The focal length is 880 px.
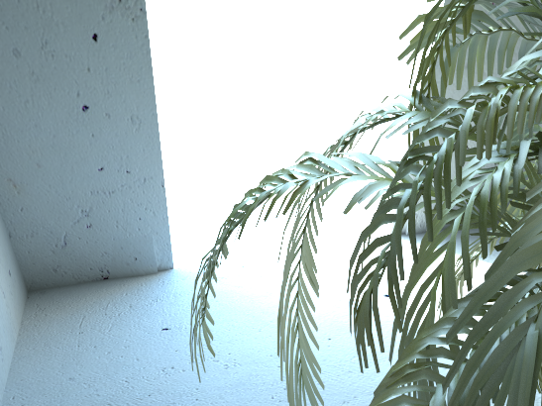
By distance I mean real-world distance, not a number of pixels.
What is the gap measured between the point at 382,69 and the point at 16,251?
1.14 meters

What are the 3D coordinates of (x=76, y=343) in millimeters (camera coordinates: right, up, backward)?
(-471, -340, -2123)

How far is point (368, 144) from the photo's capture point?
278 cm

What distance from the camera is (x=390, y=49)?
2415mm

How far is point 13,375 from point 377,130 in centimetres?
128

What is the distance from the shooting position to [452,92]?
2227 millimetres

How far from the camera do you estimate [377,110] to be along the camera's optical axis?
1264 mm

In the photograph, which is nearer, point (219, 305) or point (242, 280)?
point (219, 305)

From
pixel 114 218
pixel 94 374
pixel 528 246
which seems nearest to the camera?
pixel 528 246

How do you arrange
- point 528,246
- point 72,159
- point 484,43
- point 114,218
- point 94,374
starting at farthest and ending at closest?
point 114,218 → point 72,159 → point 94,374 → point 484,43 → point 528,246

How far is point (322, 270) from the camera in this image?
244 cm

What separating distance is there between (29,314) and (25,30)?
2.80ft

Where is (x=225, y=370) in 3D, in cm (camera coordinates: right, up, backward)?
(-10, -36, -190)

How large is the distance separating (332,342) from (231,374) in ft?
0.84

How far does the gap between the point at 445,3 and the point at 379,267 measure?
1.23 m

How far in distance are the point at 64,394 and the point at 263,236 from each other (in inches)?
39.6

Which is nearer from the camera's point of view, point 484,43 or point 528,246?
point 528,246

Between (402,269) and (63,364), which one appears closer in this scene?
(402,269)

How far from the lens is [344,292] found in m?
2.27

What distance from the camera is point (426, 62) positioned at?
49.1 inches

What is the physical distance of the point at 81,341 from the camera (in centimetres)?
213

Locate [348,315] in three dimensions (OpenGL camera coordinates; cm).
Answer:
(19, -27, -212)

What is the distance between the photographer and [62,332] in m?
2.20
